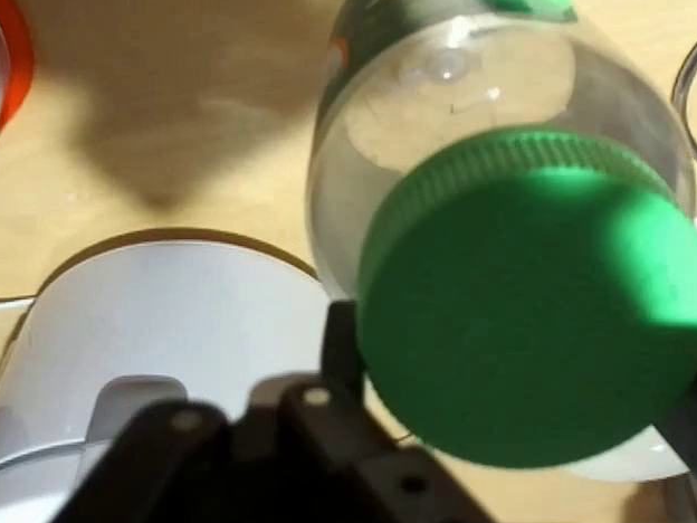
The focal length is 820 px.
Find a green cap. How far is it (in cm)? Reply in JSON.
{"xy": [536, 324], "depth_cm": 12.9}
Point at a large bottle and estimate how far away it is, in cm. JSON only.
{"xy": [506, 243], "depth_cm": 12.3}
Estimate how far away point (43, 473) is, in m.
0.42
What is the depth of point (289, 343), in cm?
52.5
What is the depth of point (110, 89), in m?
0.53
